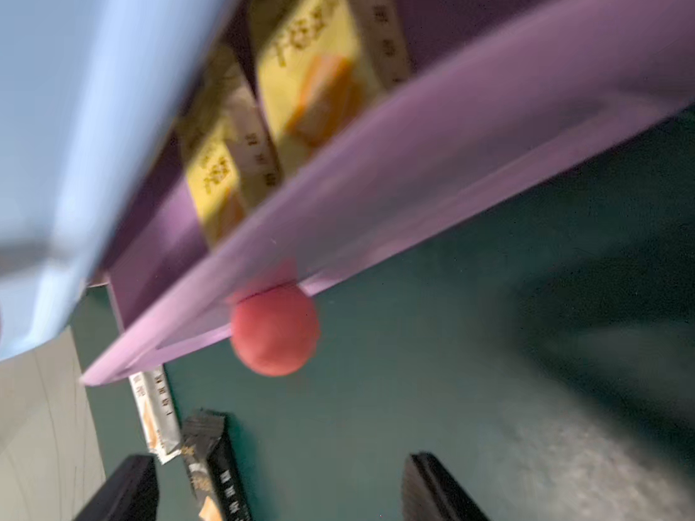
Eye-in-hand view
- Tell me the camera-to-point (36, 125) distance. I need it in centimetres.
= 4.5
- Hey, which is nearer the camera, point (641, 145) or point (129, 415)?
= point (641, 145)
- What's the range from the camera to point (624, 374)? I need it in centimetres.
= 10.7
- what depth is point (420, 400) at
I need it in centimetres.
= 14.4
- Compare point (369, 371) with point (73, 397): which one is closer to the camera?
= point (369, 371)
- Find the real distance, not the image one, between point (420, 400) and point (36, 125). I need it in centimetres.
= 12.9
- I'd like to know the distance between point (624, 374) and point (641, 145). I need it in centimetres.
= 4.6
